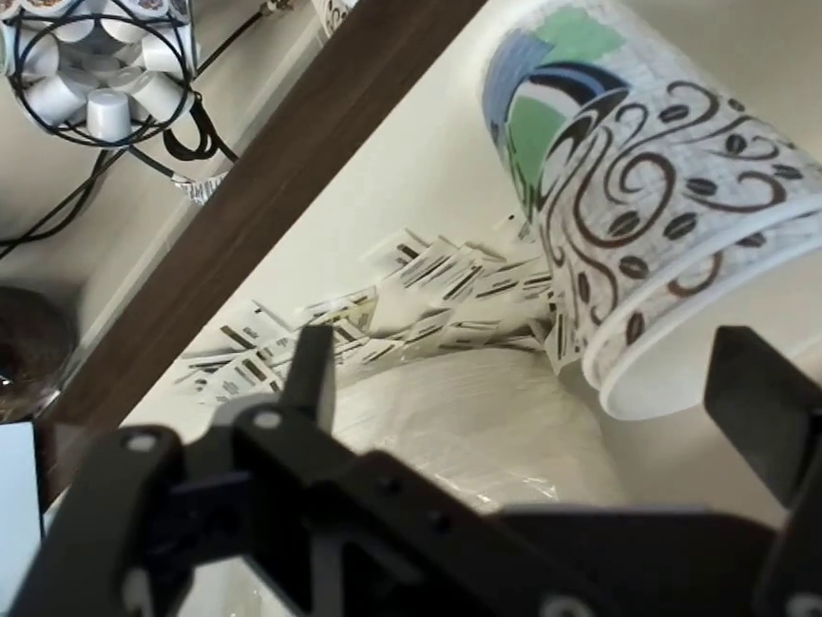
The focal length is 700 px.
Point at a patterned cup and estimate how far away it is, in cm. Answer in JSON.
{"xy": [650, 171], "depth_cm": 18.2}
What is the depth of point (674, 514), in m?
0.096
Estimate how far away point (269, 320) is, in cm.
32.9
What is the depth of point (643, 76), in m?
0.201
